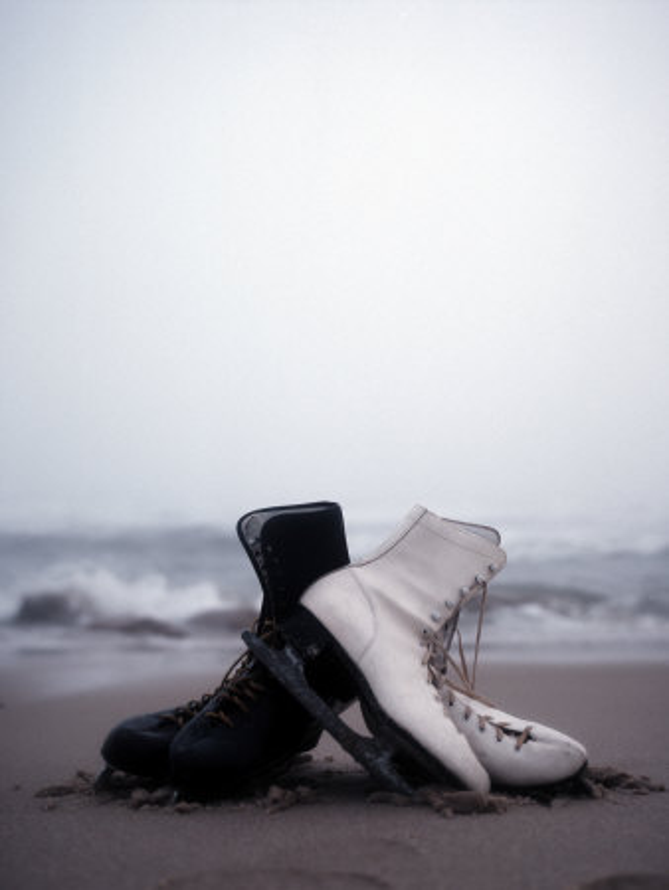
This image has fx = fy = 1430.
Input: From the camera, how far is the ice skate at x=416, y=661?
Output: 133 centimeters
Input: The ice skate at x=416, y=661 and pixel x=428, y=724: distance?
Output: 7 centimeters
Input: Say the depth of pixel x=428, y=724.
Output: 127 centimeters
Input: What distance separates the black ice skate at x=246, y=687 from the camera?
Output: 136 centimeters
Input: For this image, determine the depth of pixel x=297, y=550.
Output: 141 centimeters
Input: Work out how far pixel x=400, y=592 is from the camera's viewpoint.
Output: 137 centimeters
Input: distance from camera to pixel x=381, y=657?
Output: 130 centimeters
